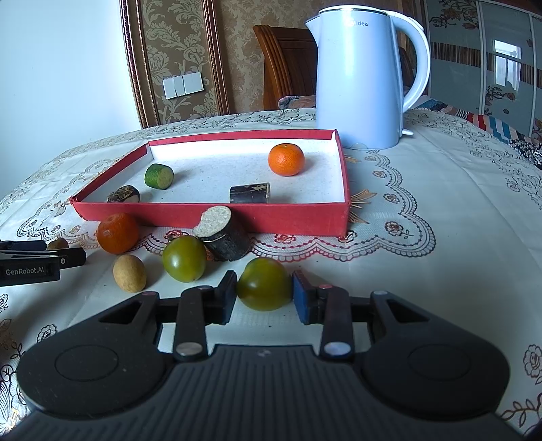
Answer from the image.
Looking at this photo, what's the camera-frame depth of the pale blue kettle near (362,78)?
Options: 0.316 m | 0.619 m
0.316 m

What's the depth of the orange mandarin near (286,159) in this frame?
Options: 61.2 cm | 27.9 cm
27.9 cm

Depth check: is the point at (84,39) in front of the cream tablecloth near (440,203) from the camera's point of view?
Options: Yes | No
No

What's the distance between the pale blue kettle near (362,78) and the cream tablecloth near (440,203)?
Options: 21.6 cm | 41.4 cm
21.6 cm

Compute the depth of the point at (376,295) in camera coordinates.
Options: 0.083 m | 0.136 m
0.083 m

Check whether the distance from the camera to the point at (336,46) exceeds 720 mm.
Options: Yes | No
No

